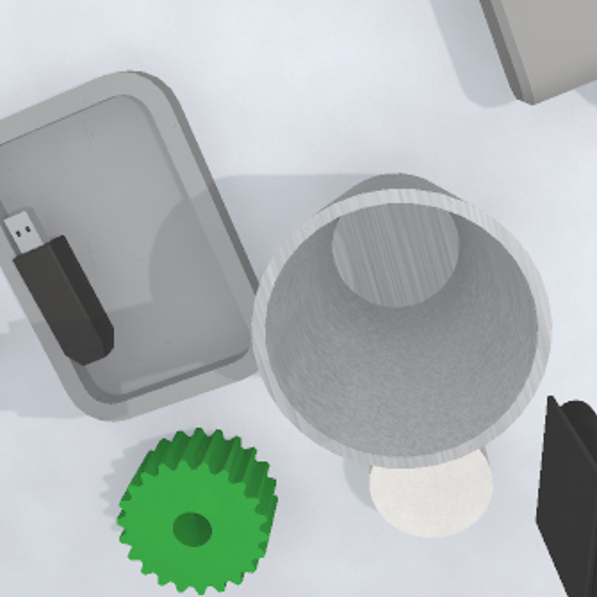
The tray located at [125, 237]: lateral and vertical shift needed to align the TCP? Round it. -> left: 6 cm / up: 0 cm
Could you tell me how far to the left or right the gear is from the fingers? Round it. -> left: 3 cm
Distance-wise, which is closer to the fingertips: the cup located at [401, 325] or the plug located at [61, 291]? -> the cup
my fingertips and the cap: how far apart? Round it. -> around 14 cm
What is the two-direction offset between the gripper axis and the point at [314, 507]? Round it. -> right: 0 cm / down: 9 cm
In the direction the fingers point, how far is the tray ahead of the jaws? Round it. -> around 13 cm
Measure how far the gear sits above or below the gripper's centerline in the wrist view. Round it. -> down: 8 cm
